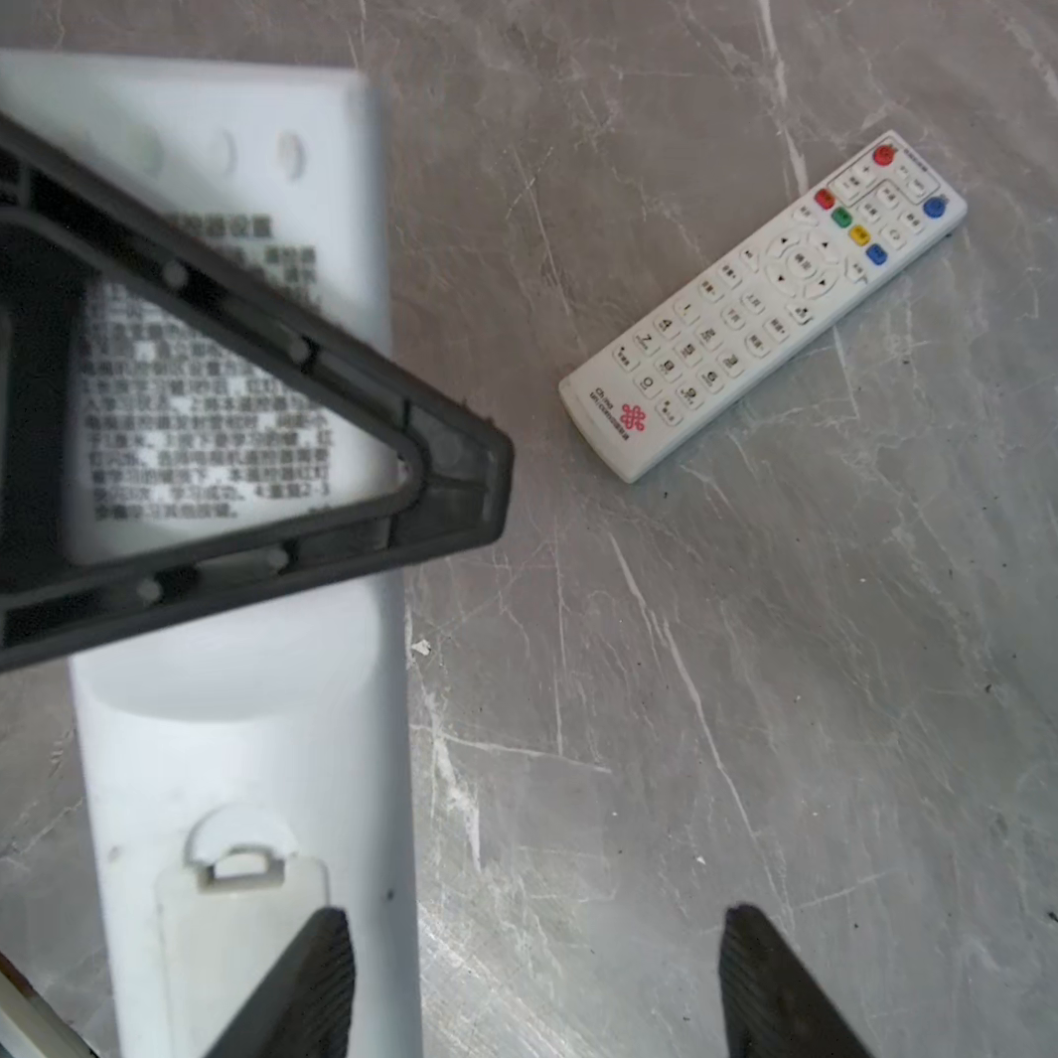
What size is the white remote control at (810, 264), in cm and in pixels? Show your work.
Physical span ≈ 18.3 cm
Opposite edges: (587, 439), (931, 170)
Apparent span = √((931 - 587)² + (439 - 170)²) = 437 px
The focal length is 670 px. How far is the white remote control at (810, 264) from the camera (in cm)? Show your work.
Depth = focal length × physical span / apparent span = 670 × 18.3 / 437 = 28.1 cm
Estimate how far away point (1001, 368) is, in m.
0.282
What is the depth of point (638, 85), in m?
0.322
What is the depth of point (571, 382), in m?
0.273
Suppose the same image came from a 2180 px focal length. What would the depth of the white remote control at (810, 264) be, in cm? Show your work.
Depth = focal length × physical span / apparent span = 2180 × 18.3 / 437 = 91.3 cm
